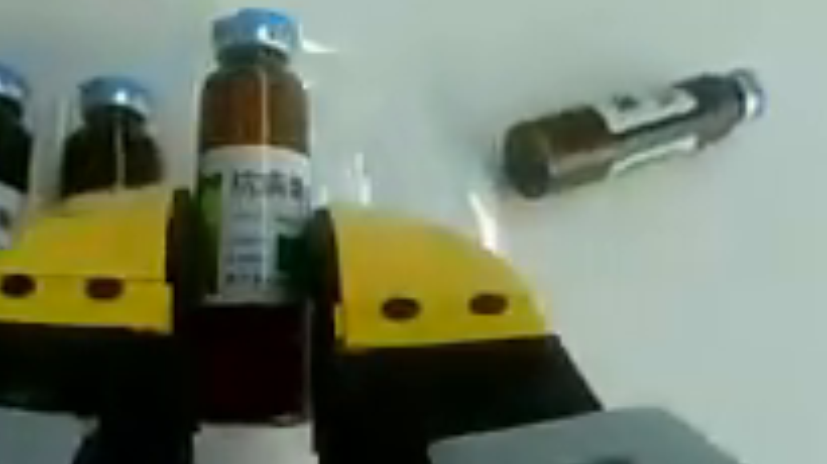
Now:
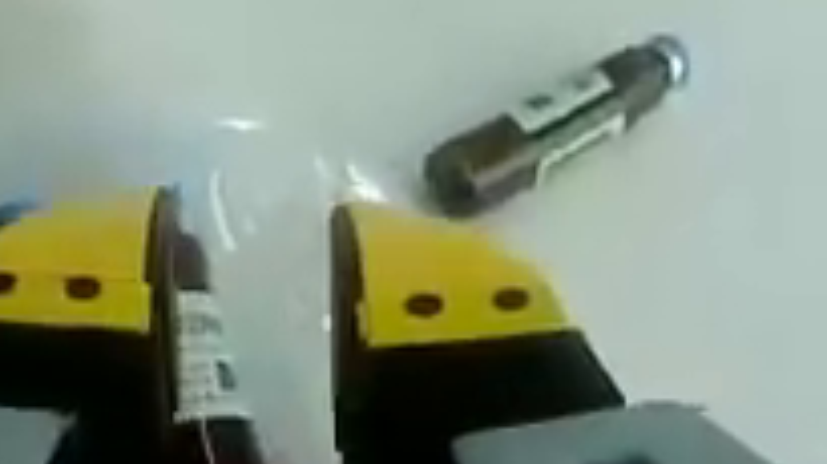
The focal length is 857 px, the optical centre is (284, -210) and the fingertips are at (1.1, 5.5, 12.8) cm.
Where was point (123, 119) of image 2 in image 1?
[219, 17]
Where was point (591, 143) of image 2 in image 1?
[662, 156]
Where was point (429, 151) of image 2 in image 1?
[513, 124]
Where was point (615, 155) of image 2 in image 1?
[682, 173]
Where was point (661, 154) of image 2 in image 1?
[721, 184]
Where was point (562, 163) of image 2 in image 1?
[633, 168]
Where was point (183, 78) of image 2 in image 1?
out of view
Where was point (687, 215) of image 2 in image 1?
[728, 252]
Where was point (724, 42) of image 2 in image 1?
[791, 95]
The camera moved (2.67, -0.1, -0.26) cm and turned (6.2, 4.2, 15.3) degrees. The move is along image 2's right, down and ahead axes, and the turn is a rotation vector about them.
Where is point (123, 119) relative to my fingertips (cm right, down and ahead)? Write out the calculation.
Match in image 1: (219, 17)
Lens distortion: too large to triangulate
Depth ≈ 18.8 cm
Right of the camera ≈ -3.8 cm
Down from the camera ≈ 7.7 cm
From the fingertips = (right, down, depth) - fingertips = (-3.8, 7.7, 18.8) - (1.1, 5.5, 12.8) = (-4.9, 2.2, 6.0) cm
Would closing now pinch that exact spot? no
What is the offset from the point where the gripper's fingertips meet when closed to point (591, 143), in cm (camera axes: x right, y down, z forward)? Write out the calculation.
Match in image 1: (662, 156)
Lens distortion: too large to triangulate
Depth ≈ 16.6 cm
Right of the camera ≈ 6.6 cm
Down from the camera ≈ 7.7 cm
From the fingertips = (right, down, depth) - fingertips = (6.6, 7.7, 16.6) - (1.1, 5.5, 12.8) = (5.5, 2.2, 3.8) cm
Would closing now pinch that exact spot? no
